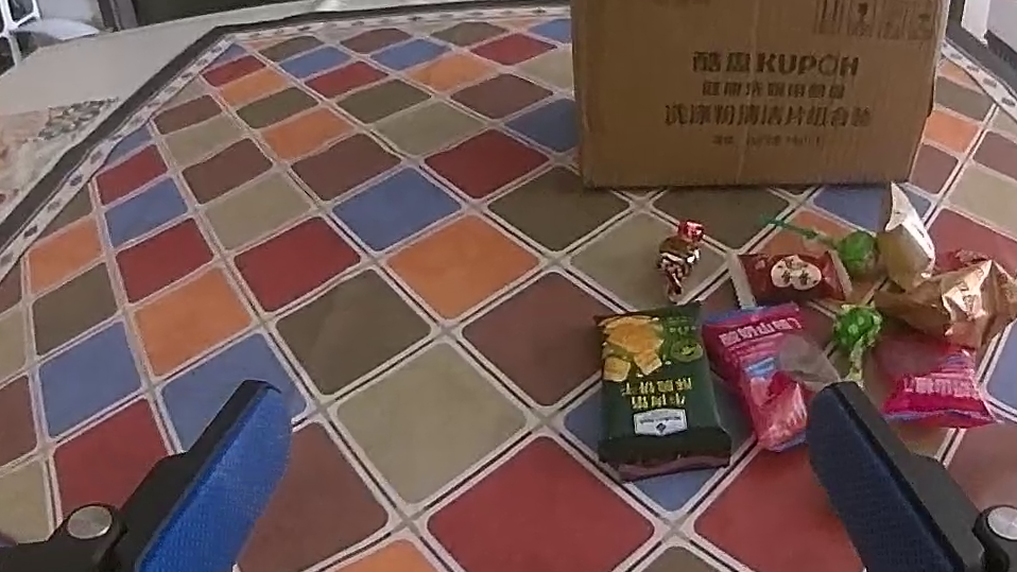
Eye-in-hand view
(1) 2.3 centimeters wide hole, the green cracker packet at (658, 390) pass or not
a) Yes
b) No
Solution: b
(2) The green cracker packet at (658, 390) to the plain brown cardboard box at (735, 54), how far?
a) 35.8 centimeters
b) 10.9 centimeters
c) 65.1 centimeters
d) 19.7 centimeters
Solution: d
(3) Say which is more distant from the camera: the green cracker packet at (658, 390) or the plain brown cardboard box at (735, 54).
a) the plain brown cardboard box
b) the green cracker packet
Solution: a
